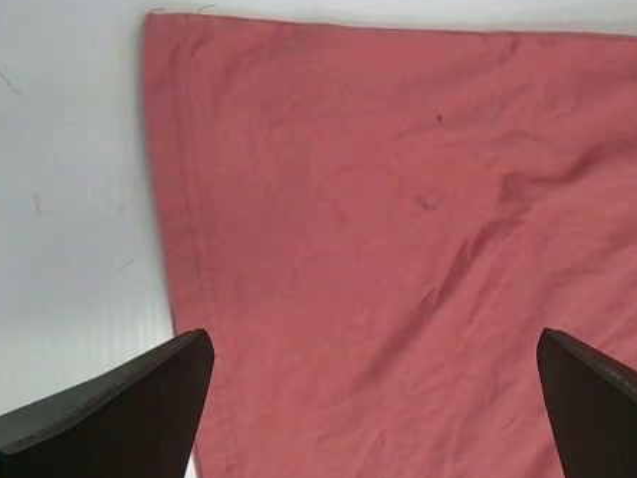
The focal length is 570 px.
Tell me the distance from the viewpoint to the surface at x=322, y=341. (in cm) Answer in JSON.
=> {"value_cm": 31.0}
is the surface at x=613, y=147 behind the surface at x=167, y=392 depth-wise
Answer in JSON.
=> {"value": true}
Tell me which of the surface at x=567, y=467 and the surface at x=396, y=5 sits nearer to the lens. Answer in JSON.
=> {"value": "surface at x=567, y=467"}
